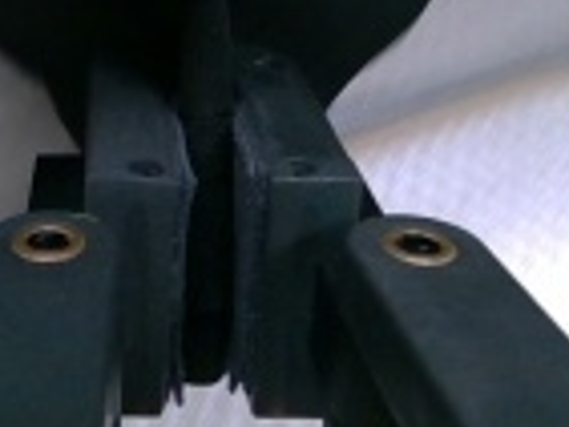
- farther from camera: point (x=292, y=138) than point (x=522, y=203)?
- no
- farther from camera: point (x=449, y=183) than point (x=171, y=126)?
- yes
- farther from camera: point (x=280, y=38) than point (x=401, y=400)?
- yes
- Any idea how far point (x=340, y=38) is from point (x=280, y=38), in cm?
- 1.2 centimeters
- Point (x=401, y=400) to point (x=449, y=183), how far, in cm?
- 8.7 centimeters
